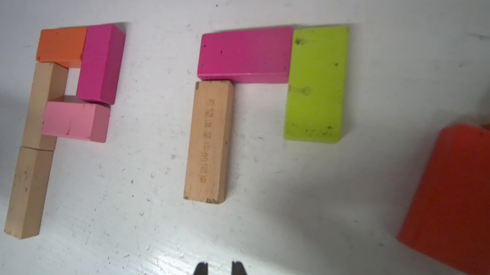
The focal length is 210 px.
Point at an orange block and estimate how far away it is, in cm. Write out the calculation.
Location: (62, 46)
Edge pixels: (58, 64), (64, 28)
Apparent size = sqrt((64 - 58)^2 + (64 - 28)^2) = 36 px
Physical size: about 3.1 cm
Distance = focal length * physical size / apparent size = 210 * 3.1 / 36 = 18.1 cm
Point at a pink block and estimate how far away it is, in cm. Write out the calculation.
Location: (75, 121)
Edge pixels: (73, 138), (78, 103)
Apparent size = sqrt((78 - 73)^2 + (138 - 103)^2) = 35 px
Physical size: about 2.8 cm
Distance = focal length * physical size / apparent size = 210 * 2.8 / 35 = 16.8 cm
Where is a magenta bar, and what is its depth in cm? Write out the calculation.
Location: (246, 54)
Edge pixels: (199, 54), (290, 55)
Apparent size = sqrt((290 - 199)^2 + (55 - 54)^2) = 91 px
Physical size: about 5.9 cm
Distance = focal length * physical size / apparent size = 210 * 5.9 / 91 = 13.6 cm
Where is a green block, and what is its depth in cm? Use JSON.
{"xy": [316, 85], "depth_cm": 12.1}
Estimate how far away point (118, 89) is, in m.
0.186
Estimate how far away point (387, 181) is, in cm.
11.9
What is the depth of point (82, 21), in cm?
20.8
